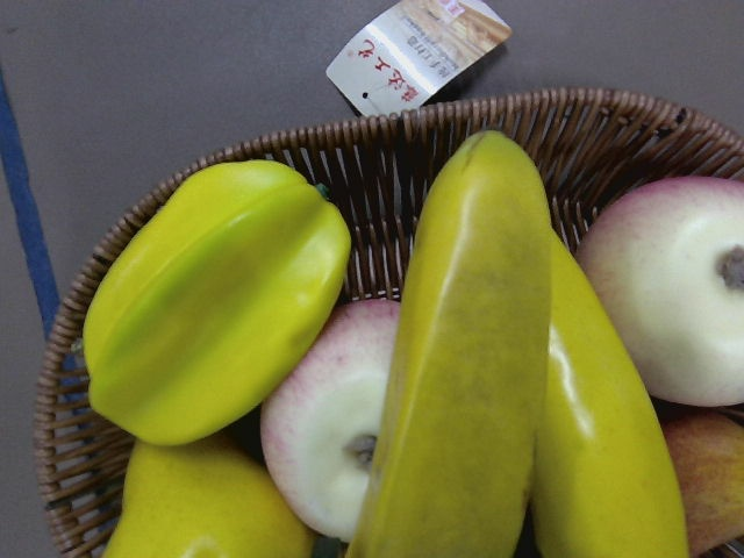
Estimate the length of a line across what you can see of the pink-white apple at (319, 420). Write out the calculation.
Physical size ~ 6.8 cm
Edges: (299, 516), (345, 305)
Size in the image = sqrt((345 - 299)**2 + (516 - 305)**2) = 216 px
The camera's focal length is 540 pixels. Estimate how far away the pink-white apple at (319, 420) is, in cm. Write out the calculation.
Depth = focal length * physical size / size in the image = 540 * 6.8 / 216 = 17.0 cm
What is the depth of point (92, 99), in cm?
23.0
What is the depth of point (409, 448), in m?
0.13
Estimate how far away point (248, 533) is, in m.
0.17
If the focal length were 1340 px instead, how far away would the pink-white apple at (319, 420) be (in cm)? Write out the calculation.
Depth = focal length * physical size / size in the image = 1340 * 6.8 / 216 = 42.2 cm
